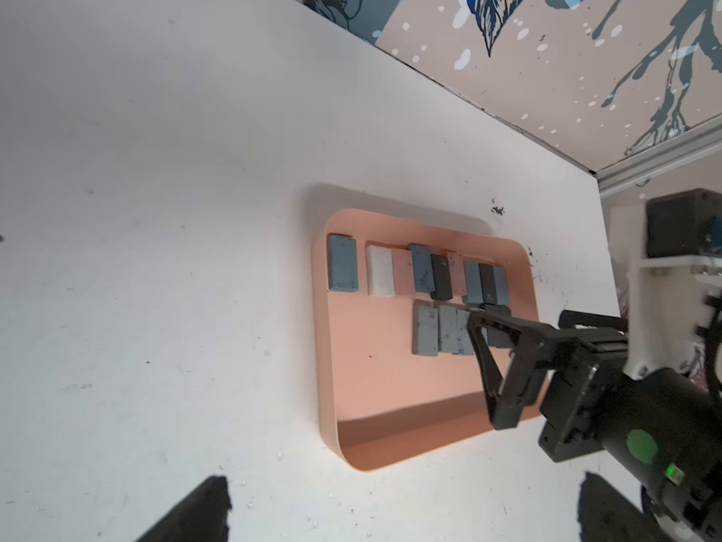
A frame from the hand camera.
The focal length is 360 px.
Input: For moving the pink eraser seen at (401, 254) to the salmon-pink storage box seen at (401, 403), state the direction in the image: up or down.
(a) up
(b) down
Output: (b) down
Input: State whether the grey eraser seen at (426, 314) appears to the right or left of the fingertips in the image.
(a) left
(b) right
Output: (b) right
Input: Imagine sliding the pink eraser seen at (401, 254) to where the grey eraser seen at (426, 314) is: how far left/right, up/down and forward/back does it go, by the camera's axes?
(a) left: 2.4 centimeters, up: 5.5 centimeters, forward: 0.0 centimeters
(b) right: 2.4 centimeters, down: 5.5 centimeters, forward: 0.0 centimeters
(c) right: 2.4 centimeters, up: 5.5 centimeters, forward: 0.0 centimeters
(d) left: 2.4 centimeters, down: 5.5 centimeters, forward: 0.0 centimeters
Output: (b) right: 2.4 centimeters, down: 5.5 centimeters, forward: 0.0 centimeters
